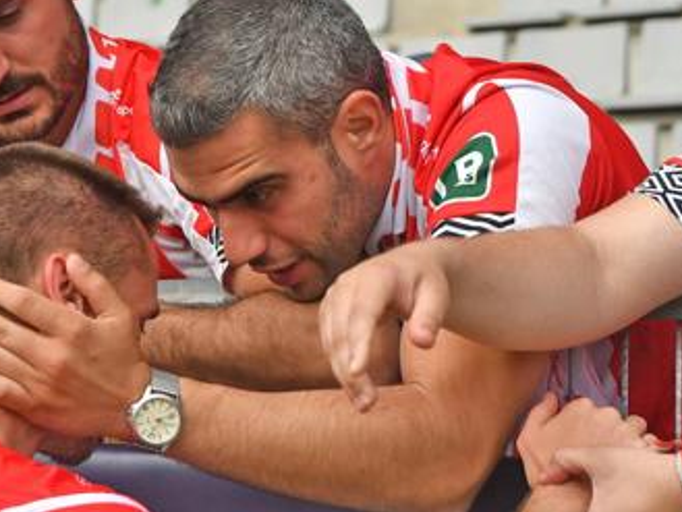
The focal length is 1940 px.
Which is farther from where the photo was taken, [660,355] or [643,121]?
[643,121]

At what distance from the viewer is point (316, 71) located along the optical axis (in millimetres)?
2738

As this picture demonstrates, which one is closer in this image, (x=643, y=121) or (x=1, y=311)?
(x=1, y=311)

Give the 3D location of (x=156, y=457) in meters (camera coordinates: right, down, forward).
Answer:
(-0.26, 0.28, 2.71)

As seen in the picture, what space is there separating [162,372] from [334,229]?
1.03 feet

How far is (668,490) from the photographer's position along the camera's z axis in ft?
7.83

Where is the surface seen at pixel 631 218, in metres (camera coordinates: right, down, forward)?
(0.38, -0.05, 2.58)

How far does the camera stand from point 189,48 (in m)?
2.75

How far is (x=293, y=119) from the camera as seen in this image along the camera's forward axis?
2.70 meters

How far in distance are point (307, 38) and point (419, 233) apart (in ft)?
1.14

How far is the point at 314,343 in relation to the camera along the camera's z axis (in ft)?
9.12

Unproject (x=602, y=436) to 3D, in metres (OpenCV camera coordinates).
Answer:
(0.33, 0.23, 2.49)

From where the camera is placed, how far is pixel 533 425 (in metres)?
2.52

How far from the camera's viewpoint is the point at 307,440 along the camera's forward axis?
8.28ft

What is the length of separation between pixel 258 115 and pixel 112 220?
32 cm

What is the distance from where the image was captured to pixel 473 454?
2.51 m

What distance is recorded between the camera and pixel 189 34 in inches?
110

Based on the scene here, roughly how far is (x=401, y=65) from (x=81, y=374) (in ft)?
2.90

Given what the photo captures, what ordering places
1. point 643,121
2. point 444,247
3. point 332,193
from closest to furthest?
1. point 444,247
2. point 332,193
3. point 643,121

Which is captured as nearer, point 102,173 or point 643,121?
point 102,173

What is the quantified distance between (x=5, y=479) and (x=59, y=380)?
173 mm

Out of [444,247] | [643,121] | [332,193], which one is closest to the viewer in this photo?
[444,247]

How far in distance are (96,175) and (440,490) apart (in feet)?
1.96
